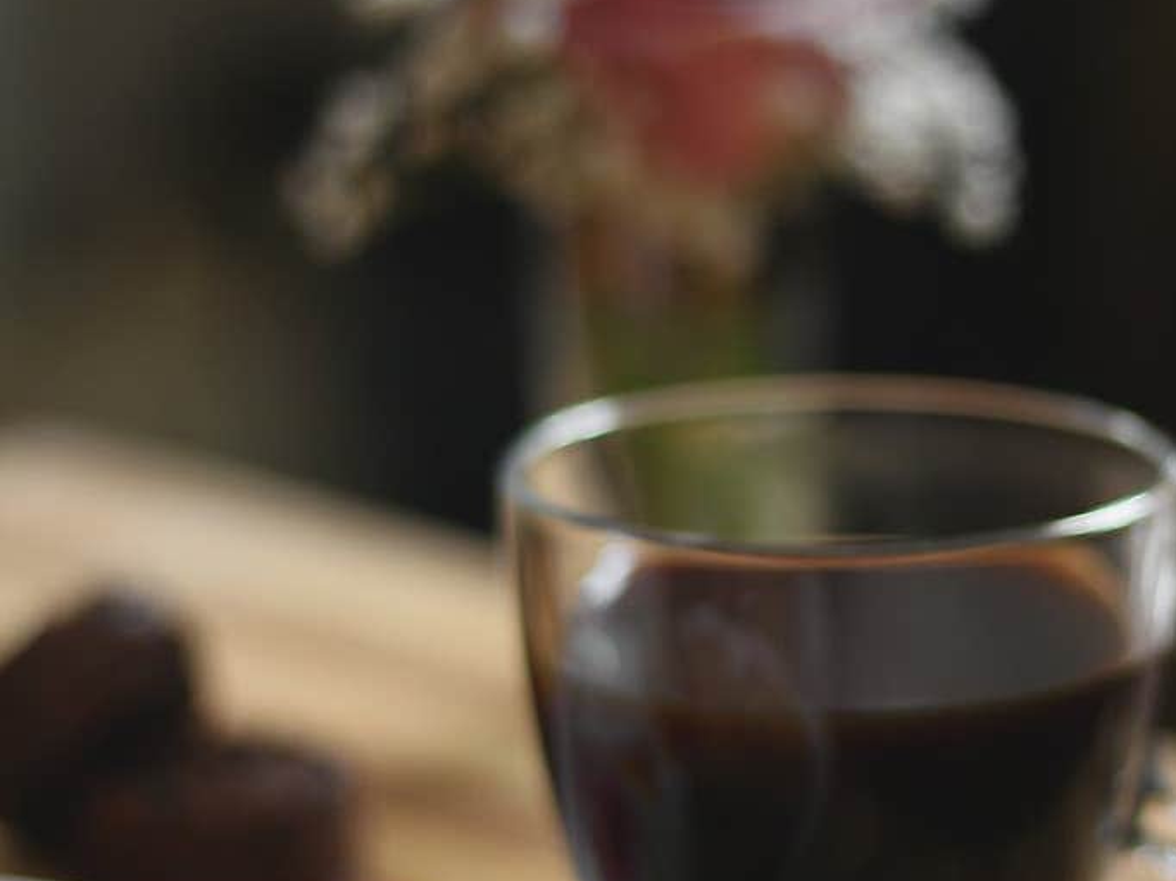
Query: How far back from the lens is the glass mug?
Result: 587 millimetres
Query: depth from camera for the coffee mug rim
Result: 667 millimetres
Query: Checking: how far is the black coffee from my camera right now?
Result: 590 millimetres
